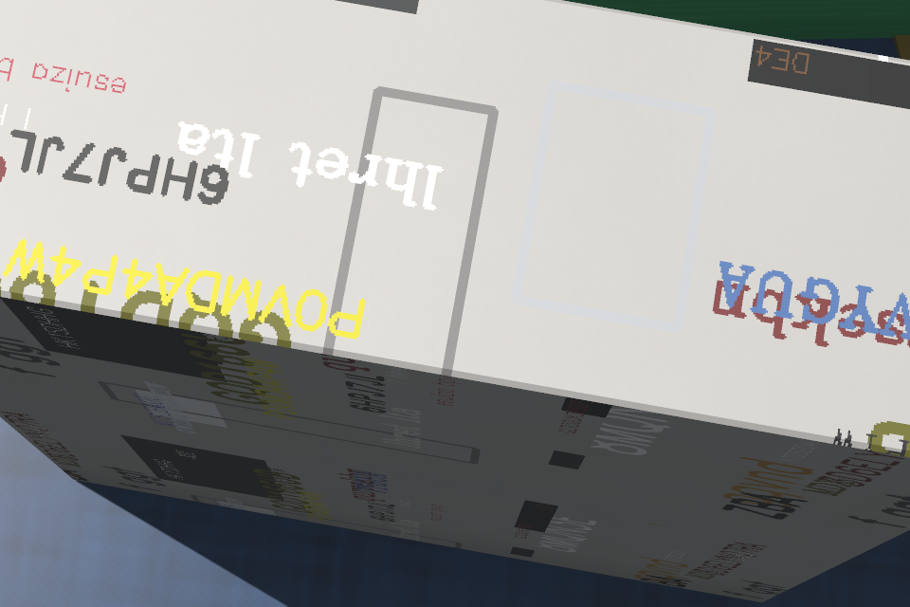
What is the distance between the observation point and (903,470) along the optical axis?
0.302 m

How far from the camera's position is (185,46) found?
0.991ft

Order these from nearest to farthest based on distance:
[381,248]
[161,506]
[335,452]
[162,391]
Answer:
1. [381,248]
2. [162,391]
3. [335,452]
4. [161,506]

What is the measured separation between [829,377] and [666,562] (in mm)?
176

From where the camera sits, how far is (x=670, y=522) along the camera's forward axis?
39.7cm

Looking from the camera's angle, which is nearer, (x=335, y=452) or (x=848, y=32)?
(x=335, y=452)

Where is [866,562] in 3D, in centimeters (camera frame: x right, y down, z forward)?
(10.2, 6.4, 51.0)

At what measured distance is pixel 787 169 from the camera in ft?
0.983

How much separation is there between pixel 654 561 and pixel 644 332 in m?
0.178

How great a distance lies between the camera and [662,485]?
0.355m

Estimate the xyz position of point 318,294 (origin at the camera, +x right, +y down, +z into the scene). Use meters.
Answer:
(-0.020, -0.001, 0.294)

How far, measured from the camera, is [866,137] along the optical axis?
0.301m

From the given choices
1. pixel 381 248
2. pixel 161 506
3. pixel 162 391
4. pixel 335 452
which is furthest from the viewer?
pixel 161 506

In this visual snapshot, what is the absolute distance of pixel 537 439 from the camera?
332 millimetres

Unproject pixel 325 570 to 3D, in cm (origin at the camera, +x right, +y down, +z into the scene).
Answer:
(-3.2, 6.6, 50.7)

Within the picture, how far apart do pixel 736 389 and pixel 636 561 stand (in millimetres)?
184

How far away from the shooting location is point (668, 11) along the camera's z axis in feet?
1.697

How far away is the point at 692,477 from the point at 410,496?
10.0 centimetres

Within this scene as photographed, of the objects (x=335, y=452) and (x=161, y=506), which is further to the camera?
(x=161, y=506)

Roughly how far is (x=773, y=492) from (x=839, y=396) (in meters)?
0.053

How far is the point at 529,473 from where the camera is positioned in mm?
369

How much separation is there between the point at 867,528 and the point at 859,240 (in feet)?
0.269
